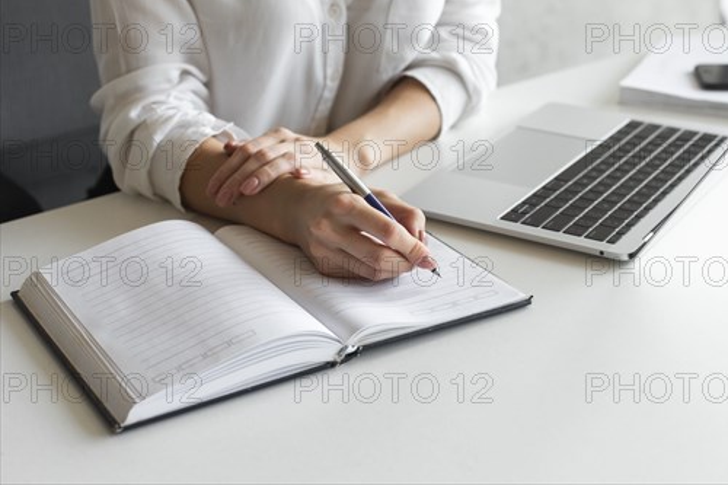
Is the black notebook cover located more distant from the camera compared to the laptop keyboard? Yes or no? no
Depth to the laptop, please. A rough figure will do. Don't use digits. one hundred twenty-two centimetres
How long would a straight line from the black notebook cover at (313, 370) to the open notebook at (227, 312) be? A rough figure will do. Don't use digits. six centimetres
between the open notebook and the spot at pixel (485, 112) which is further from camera the spot at pixel (485, 112)
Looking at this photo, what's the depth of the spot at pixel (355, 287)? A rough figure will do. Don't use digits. one hundred six centimetres
